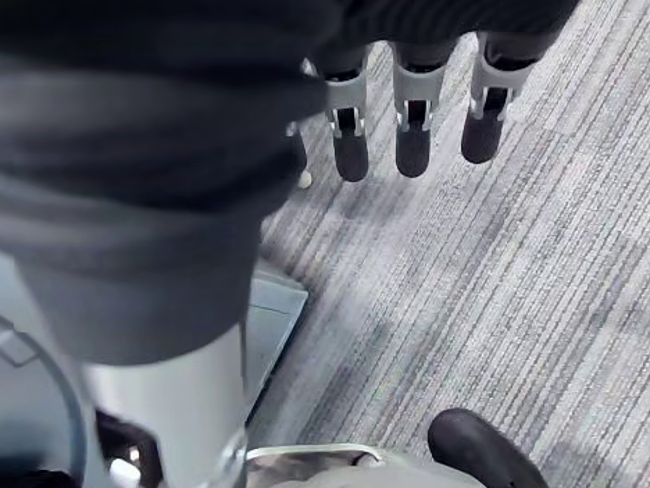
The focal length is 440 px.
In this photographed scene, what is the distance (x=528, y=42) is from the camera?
0.109 m

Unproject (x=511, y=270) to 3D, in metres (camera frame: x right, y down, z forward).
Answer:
(0.198, 0.028, 0.454)

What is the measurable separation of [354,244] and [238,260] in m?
0.474

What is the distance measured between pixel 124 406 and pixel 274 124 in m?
0.052

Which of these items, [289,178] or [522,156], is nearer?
[289,178]

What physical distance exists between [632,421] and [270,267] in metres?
0.427

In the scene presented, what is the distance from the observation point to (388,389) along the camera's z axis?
0.475m

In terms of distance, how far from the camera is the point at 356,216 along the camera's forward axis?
21.66 inches

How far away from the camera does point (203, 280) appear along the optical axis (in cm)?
6.6

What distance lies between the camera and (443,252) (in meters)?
0.490

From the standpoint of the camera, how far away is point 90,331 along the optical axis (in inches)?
2.64

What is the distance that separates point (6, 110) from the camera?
49mm

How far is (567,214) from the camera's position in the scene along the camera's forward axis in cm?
44.5

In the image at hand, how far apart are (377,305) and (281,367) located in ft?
0.468

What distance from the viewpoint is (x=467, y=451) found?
401 millimetres

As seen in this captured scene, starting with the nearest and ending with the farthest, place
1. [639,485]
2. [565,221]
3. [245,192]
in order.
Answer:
1. [245,192]
2. [639,485]
3. [565,221]

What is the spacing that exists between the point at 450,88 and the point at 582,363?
1.145 feet

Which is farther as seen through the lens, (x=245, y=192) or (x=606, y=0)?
(x=606, y=0)

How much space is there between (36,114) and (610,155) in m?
0.515

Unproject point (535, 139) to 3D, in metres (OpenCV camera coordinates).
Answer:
(0.235, -0.116, 0.479)

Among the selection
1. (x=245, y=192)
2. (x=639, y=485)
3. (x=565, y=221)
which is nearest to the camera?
(x=245, y=192)

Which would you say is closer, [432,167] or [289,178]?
[289,178]

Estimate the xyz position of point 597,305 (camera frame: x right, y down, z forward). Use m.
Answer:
(0.265, 0.059, 0.413)
